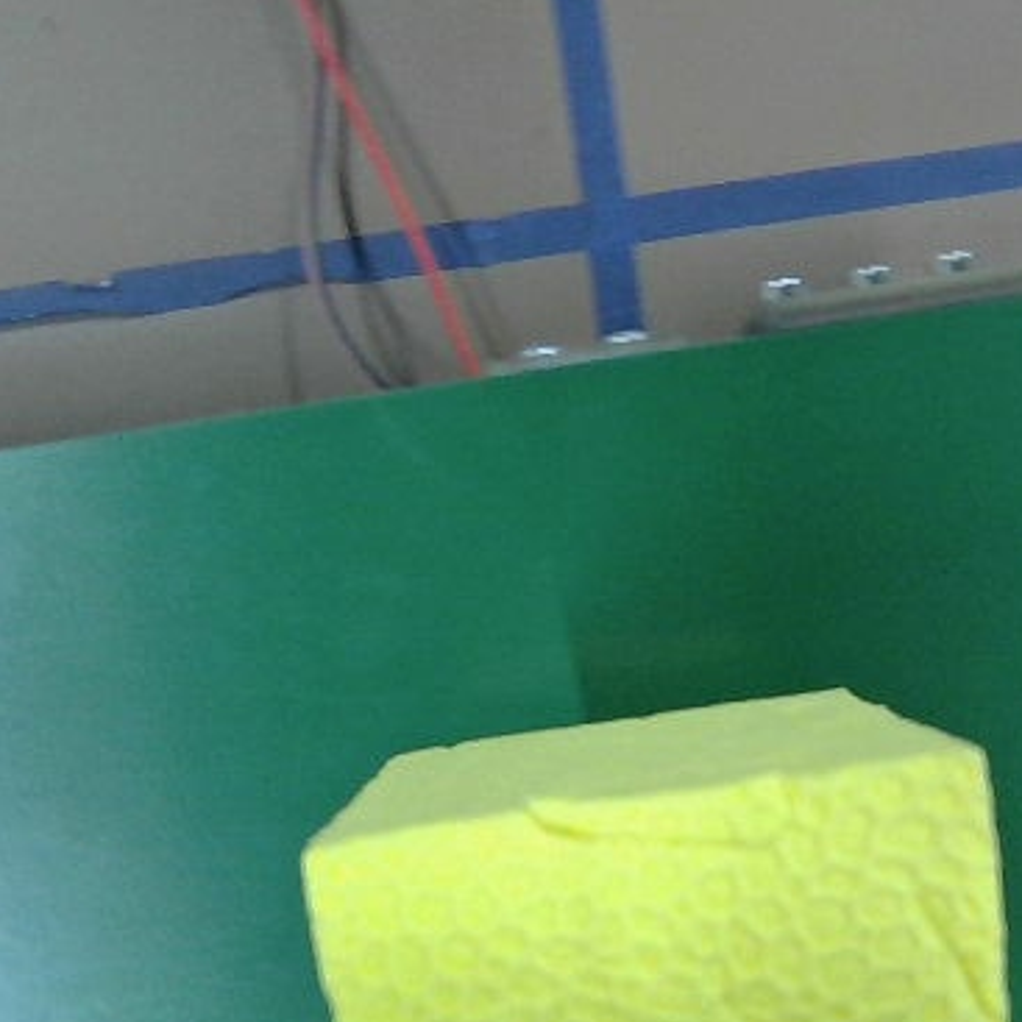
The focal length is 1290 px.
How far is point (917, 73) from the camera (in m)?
0.284
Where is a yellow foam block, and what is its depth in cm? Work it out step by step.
Position in the image: (664, 967)
Edge pixels: (335, 1014), (1003, 985)
Size in the image = √((1003 - 335)² + (1014 - 985)²) = 669 px
Real size ≈ 5.9 cm
Depth = focal length · real size / size in the image = 1290 · 5.9 / 669 = 11.4 cm
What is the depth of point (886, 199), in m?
0.284
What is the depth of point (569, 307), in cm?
28.5
